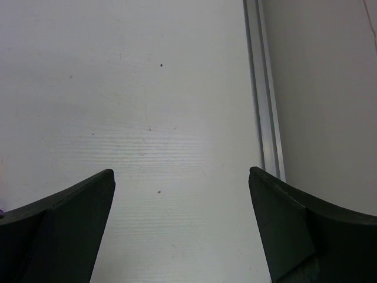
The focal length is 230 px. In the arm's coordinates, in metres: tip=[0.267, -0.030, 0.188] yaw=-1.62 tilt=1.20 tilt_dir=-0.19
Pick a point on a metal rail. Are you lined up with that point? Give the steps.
Metal rail: at (262, 106)
Going straight down, the gripper lands at: (142, 195)
Gap right in the picture ≈ 0.203 m
Gap up in the picture ≈ 0.159 m
Picture right, in the arm's axes = (cos(yaw), sin(yaw)) = (cos(-1.62), sin(-1.62)) = (-0.049, -0.999)
Picture up, in the arm's axes = (-sin(yaw), cos(yaw)) = (0.999, -0.049)
Move = gap right · picture right + gap up · picture up = 0.203 · (-0.049, -0.999) + 0.159 · (0.999, -0.049) = (0.149, -0.211) m
Goal = tip + move = (0.267, -0.030) + (0.149, -0.211) = (0.416, -0.241) m
Length of the move = √(0.149² + (-0.211)²) = 0.258 m
Lined up (within 0.02 m)? 0.258 ≥ 0.02, so no
